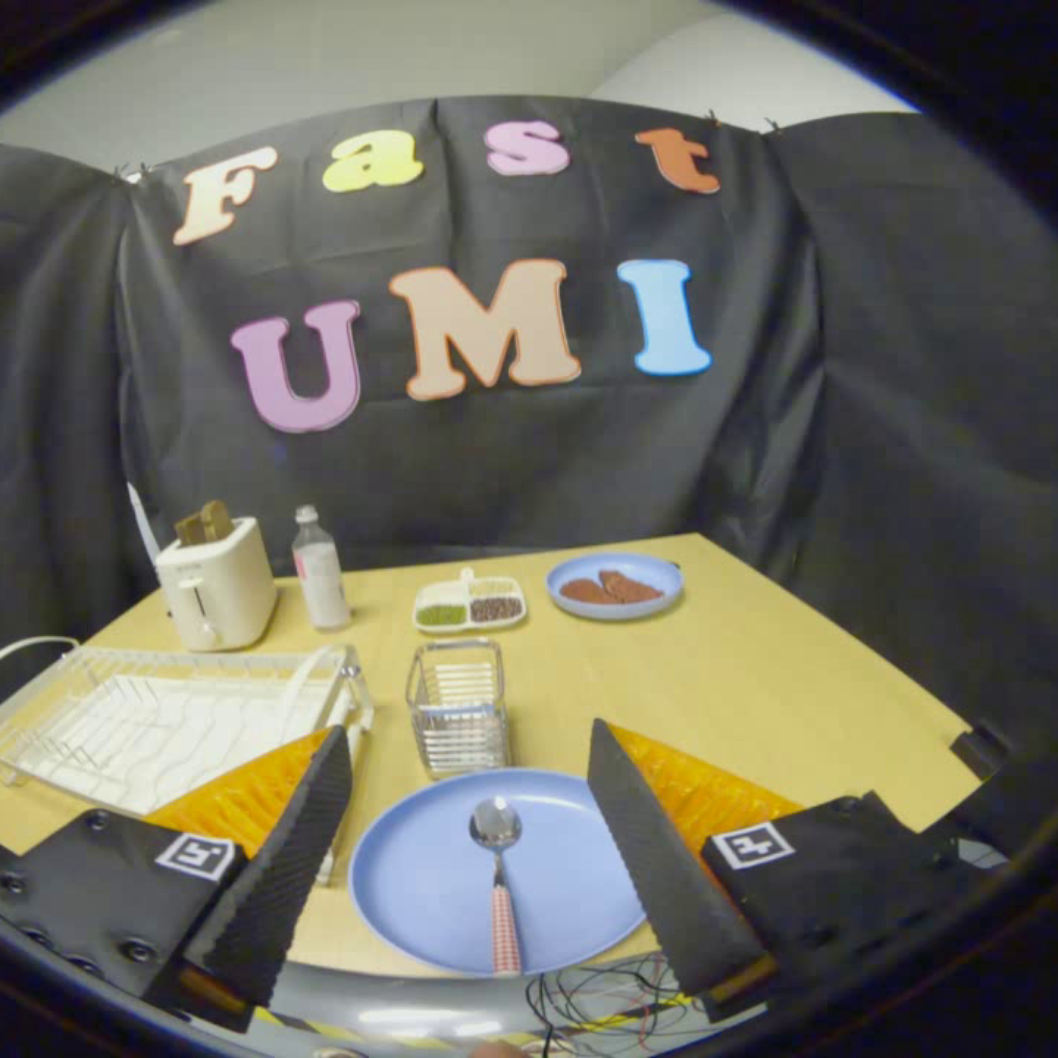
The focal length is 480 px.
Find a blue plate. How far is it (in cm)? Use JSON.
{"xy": [642, 567], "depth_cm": 70.4}
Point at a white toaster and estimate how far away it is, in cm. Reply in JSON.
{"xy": [218, 575], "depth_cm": 59.5}
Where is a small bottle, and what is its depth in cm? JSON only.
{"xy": [316, 553], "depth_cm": 63.2}
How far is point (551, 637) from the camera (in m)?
0.586
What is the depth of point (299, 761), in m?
0.116
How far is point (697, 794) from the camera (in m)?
0.091
